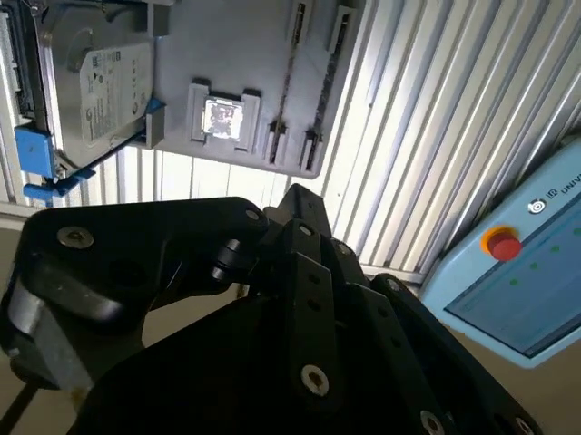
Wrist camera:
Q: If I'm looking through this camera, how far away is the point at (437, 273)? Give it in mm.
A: approximately 409 millimeters
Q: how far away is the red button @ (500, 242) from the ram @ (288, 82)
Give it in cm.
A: approximately 26.4 centimeters
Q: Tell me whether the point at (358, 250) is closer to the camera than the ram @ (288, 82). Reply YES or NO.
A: NO
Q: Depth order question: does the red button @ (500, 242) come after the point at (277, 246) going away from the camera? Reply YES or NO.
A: YES
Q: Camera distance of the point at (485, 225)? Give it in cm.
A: approximately 37.6 centimeters
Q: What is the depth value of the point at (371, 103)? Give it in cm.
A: approximately 34.3 centimeters
